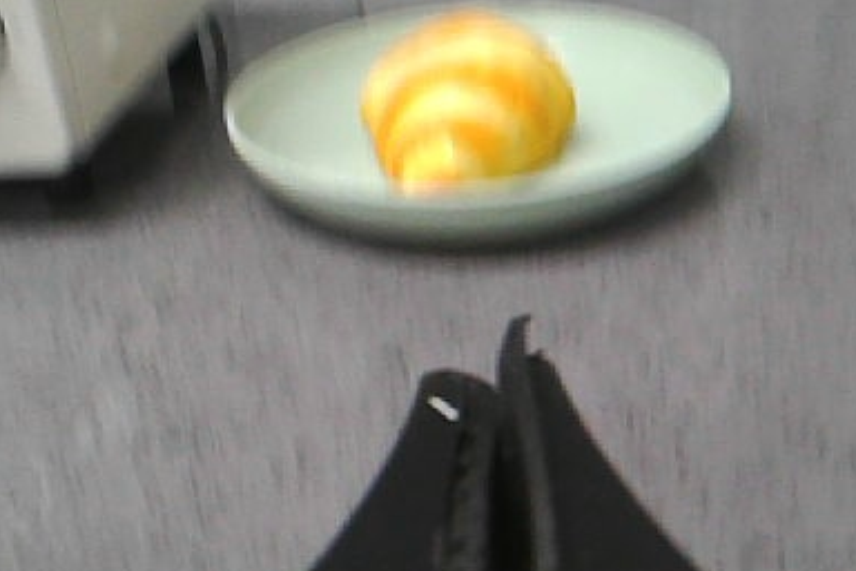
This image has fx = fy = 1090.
1. Would a 200 mm advance of the TCP along its approach vector fall short of the pale green plate at (652,85)?
Yes.
2. Depth of the bread at (469,99) from the viewer?
I'd say 389 mm.
3. Which side would I find the pale green plate at (652,85) on relative to my fingers, left or right?
Right for the pale green plate at (652,85).
4. Sideways move to line up with the bread at (469,99), please.
Estimate: 5 mm left.
